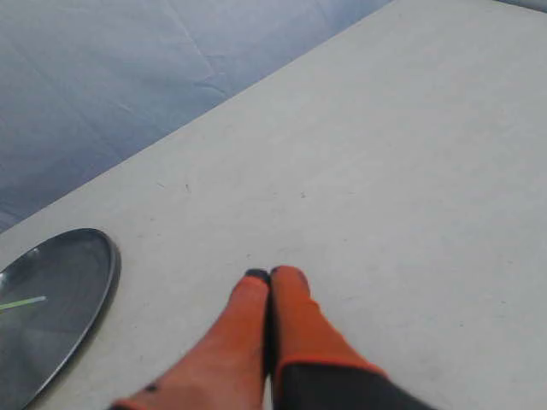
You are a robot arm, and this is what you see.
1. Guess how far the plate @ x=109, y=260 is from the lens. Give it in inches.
19.0 inches
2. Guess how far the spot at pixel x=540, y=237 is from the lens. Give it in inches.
11.2 inches
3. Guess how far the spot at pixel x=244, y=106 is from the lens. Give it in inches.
25.6 inches
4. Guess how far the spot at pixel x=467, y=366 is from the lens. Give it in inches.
9.8 inches
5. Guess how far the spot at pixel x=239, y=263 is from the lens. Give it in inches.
15.6 inches
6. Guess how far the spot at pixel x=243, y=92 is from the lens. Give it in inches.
27.2 inches
